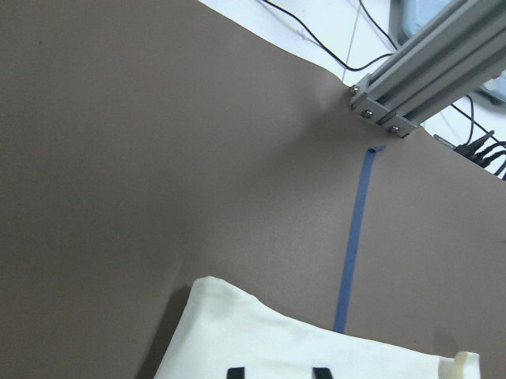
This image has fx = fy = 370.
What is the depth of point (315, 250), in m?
0.284
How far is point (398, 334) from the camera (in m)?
0.289
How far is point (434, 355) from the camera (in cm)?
29.6
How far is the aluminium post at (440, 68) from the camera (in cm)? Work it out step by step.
True size ≈ 6.5 cm
Edges: (413, 37), (464, 95)
Apparent size = √((464 - 413)² + (95 - 37)²) = 77 px
Distance = focal length × true size / apparent size = 370 × 6.5 / 77 = 31.2 cm
